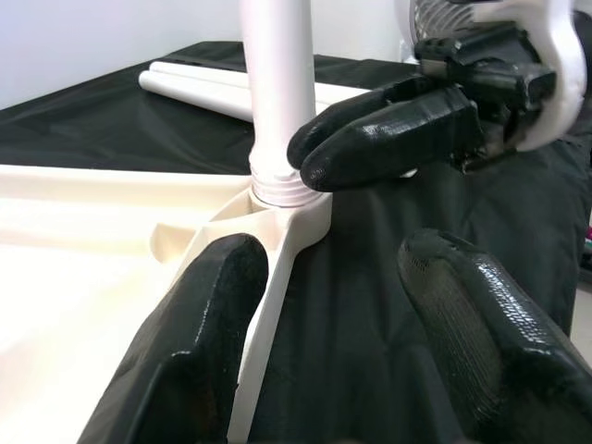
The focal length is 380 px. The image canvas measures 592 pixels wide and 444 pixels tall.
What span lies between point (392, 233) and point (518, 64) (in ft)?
0.371

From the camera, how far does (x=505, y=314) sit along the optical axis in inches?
2.41

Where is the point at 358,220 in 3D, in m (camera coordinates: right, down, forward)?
(0.035, -0.002, 0.239)

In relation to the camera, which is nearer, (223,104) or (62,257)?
(62,257)

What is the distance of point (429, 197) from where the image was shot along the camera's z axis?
255 millimetres

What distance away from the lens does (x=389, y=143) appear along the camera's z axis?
0.141m

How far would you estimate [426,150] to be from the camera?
0.488 feet

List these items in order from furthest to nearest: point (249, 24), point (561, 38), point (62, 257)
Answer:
point (62, 257), point (249, 24), point (561, 38)

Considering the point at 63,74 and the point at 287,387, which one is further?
the point at 63,74

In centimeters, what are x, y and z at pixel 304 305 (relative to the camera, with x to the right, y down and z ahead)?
(0.1, 4.1, 18.9)

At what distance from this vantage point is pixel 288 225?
0.200 meters

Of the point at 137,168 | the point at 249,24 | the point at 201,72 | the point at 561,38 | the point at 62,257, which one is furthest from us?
the point at 201,72

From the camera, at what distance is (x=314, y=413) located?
0.147 m

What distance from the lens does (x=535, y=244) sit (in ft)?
0.731

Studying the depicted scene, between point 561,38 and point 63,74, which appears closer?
point 561,38

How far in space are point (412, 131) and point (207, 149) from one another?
235 millimetres

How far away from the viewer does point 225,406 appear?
70 mm

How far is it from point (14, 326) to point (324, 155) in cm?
17.2

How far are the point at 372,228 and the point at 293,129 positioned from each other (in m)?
0.079

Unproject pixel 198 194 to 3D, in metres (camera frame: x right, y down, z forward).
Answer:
(-0.065, -0.018, 0.236)

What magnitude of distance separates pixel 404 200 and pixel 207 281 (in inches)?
8.02

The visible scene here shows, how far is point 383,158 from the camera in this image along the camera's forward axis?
0.145 m

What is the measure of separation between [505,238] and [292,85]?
15.4 cm
